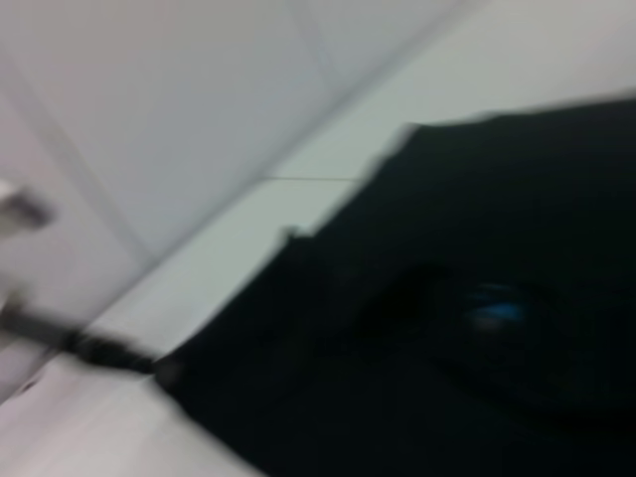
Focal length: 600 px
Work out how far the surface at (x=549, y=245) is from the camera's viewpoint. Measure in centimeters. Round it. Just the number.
41

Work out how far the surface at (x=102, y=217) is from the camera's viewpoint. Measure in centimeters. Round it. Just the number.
79

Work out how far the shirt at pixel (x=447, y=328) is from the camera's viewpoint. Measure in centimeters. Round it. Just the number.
40

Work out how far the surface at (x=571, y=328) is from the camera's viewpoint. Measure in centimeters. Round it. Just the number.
35

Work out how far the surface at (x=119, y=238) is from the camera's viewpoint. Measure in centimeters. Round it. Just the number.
81

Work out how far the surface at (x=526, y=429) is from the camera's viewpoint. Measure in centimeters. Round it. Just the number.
32

